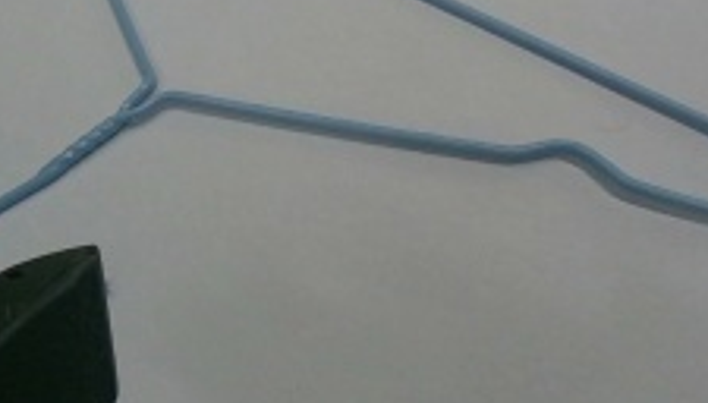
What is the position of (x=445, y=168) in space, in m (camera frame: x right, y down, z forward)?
(0.030, -0.011, 0.226)

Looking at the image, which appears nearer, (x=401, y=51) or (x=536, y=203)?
(x=536, y=203)

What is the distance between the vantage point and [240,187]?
23.1 cm

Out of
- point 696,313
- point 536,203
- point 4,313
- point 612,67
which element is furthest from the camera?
point 612,67

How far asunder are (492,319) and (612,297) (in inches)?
1.38

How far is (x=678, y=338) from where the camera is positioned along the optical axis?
18.3cm

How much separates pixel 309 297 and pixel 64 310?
0.13 m

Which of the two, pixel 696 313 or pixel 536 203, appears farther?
pixel 536 203

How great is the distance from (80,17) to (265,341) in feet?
0.58

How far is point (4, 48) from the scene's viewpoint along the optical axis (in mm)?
287

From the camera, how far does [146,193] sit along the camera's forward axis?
0.767 ft

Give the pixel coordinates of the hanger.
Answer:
(344, 127)

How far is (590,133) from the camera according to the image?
0.746ft

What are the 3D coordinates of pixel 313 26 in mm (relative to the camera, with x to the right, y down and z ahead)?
(-16, -68, 274)

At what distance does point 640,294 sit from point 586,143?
57mm

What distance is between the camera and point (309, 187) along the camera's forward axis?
0.23 metres

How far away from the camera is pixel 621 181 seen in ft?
0.71

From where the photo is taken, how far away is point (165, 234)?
0.732ft
